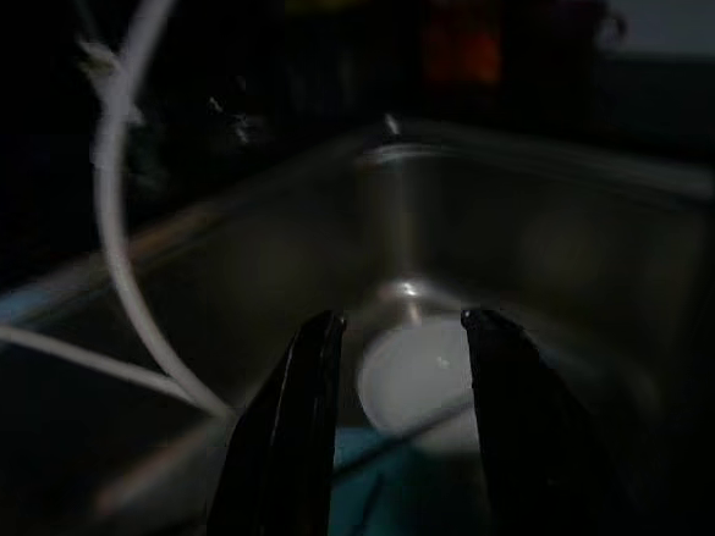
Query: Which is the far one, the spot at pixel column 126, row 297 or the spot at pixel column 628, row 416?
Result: The spot at pixel column 628, row 416, by depth.
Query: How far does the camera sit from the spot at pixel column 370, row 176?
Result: Its depth is about 522 mm.
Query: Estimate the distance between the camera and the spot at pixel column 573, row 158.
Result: 423 mm.
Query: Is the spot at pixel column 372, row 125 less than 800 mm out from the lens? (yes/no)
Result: Yes
